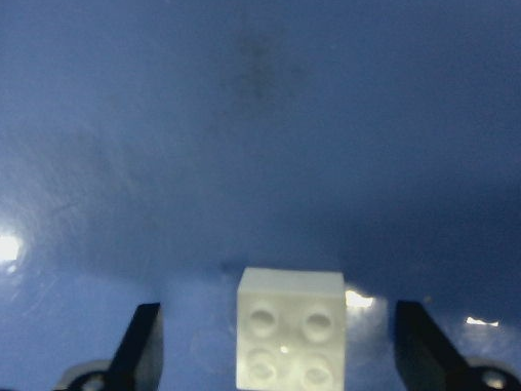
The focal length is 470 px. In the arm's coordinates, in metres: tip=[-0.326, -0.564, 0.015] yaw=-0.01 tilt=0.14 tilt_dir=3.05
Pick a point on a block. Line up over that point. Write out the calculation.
Block: pixel (290, 311)
Where the gripper would land: (281, 316)
Gap right in the image ≈ 0.004 m
Gap up in the image ≈ 0.005 m
Image right, in the arm's axes = (cos(yaw), sin(yaw)) = (cos(-0.01), sin(-0.01)) = (1.000, -0.010)
Image up, in the arm's axes = (-sin(yaw), cos(yaw)) = (0.010, 1.000)
Move = gap right × image right + gap up × image up = 0.004 × (1.000, -0.010) + 0.005 × (0.010, 1.000) = (0.004, 0.005) m
Target = tip + move = (-0.326, -0.564) + (0.004, 0.005) = (-0.322, -0.559) m
Length of the move = √(0.004² + 0.005²) = 0.006 m
Already lined up (within 0.02 m)? 0.006 < 0.02, so yes
